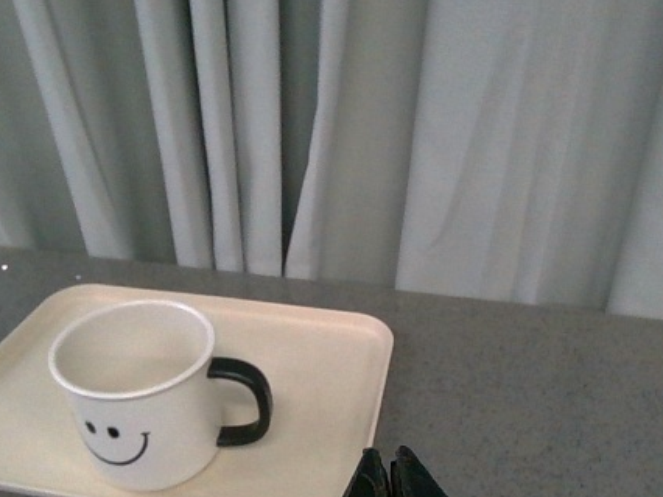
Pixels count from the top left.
To pick up the mug, how wide is it across? I'd estimate 87 millimeters.
depth of the mug About 406 millimeters from the camera.
Tell me how far into the scene the plate sits, measured from the camera. Somewhere near 427 millimeters.
